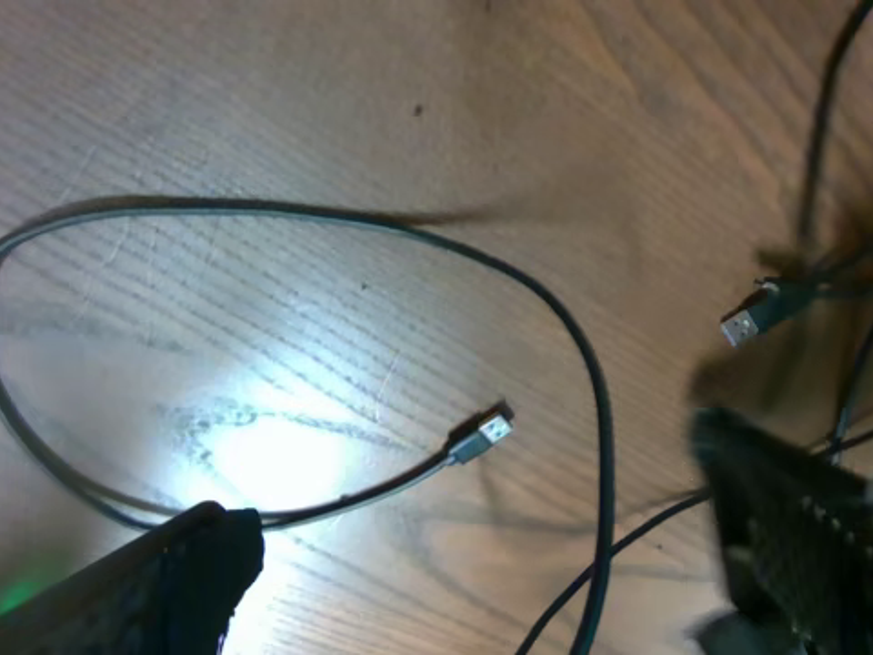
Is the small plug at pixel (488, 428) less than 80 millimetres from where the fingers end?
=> No.
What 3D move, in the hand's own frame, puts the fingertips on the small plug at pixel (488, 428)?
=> 10 millimetres left, 90 millimetres down, 155 millimetres forward.
